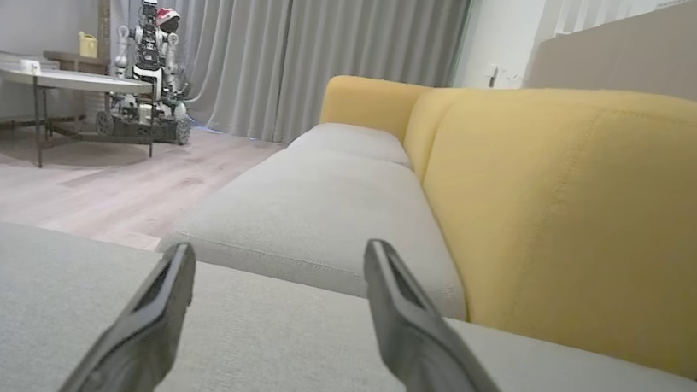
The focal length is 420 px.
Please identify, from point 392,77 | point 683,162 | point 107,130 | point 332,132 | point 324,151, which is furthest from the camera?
point 392,77

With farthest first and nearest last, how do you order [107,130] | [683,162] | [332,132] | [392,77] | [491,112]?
[392,77] → [107,130] → [332,132] → [491,112] → [683,162]

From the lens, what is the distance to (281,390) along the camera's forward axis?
13.39 inches

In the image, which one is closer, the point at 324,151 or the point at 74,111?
the point at 324,151

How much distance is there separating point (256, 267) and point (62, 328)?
1.224ft

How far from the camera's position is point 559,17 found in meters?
1.688

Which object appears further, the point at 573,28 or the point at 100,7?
the point at 100,7

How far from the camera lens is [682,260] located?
0.588 meters

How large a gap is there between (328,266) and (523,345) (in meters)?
0.298

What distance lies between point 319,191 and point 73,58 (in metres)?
2.423

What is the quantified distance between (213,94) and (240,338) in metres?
3.557

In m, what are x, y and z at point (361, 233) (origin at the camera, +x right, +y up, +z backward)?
(0.023, -0.069, -0.801)

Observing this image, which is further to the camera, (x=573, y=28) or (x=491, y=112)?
(x=573, y=28)

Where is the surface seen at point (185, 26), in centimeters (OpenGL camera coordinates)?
(-140.5, 149.1, -348.2)

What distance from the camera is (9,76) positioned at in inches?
70.58

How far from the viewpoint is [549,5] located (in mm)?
1693

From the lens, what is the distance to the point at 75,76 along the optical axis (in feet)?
6.681

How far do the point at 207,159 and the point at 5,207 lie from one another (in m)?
1.315

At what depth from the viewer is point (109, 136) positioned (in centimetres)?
248.6

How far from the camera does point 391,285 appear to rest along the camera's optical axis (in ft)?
0.301

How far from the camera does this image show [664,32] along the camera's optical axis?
979 mm

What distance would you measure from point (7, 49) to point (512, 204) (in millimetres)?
2993

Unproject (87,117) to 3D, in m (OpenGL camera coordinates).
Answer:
(-1.964, 0.595, -2.915)
